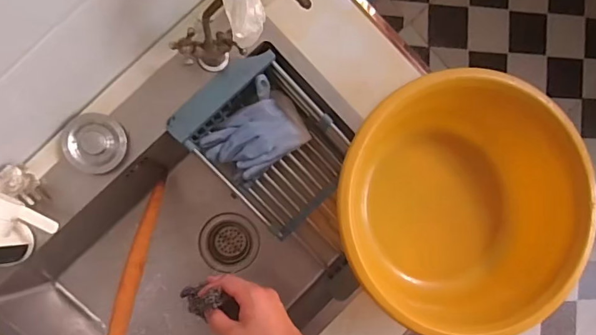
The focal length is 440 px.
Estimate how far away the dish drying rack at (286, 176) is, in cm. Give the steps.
Opposite edges: (209, 79), (323, 201)
True span ≈ 26.7 cm
Span in pixels = sqrt((323 - 209)^2 + (201 - 79)^2) = 167 px
Depth = focal length * true span / span in pixels = 440 * 26.7 / 167 = 70.3 cm
